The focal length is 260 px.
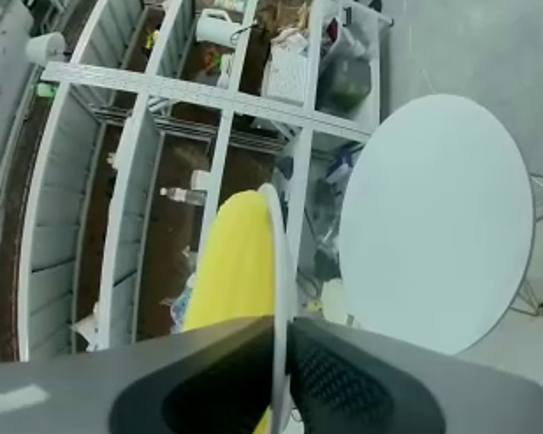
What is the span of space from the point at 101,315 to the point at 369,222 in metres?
1.157

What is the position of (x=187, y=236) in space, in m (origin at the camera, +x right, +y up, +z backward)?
(-0.568, -0.135, -1.765)

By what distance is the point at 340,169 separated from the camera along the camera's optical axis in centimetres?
156.2

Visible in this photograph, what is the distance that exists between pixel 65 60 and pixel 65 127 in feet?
1.270

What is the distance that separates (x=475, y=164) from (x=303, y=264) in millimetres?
1556

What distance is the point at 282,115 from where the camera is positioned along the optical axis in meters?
1.256

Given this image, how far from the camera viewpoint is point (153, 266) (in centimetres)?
169.8

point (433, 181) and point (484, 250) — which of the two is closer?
point (484, 250)

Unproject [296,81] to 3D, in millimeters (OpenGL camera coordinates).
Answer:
(127, 721, -1300)

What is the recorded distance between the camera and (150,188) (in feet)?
5.389

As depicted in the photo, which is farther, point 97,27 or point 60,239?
point 60,239

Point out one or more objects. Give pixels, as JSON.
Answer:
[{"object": "plate", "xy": [280, 255]}, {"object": "corn", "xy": [232, 255]}]

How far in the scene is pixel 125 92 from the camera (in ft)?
5.443

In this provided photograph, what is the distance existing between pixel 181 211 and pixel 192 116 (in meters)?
0.661

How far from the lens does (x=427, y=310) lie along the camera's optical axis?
383 mm

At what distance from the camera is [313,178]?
1.851 metres

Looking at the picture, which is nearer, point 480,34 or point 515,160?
point 515,160

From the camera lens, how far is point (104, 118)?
156.1 centimetres
